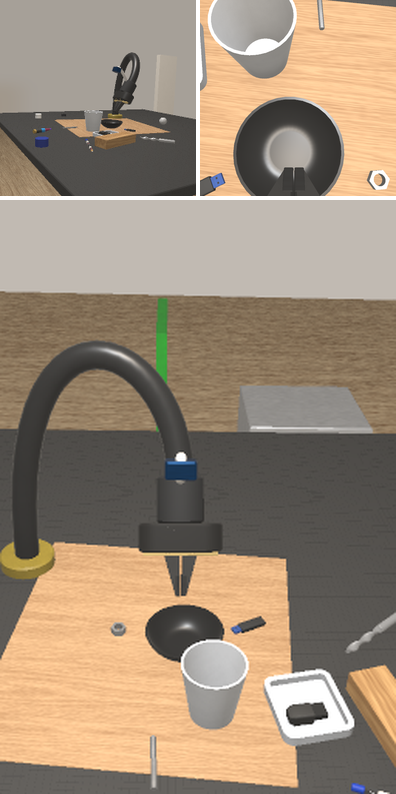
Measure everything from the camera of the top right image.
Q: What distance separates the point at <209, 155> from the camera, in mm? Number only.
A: 258
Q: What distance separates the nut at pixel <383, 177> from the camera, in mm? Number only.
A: 244
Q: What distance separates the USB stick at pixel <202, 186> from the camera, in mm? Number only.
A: 241
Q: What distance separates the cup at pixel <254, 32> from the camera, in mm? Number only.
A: 286
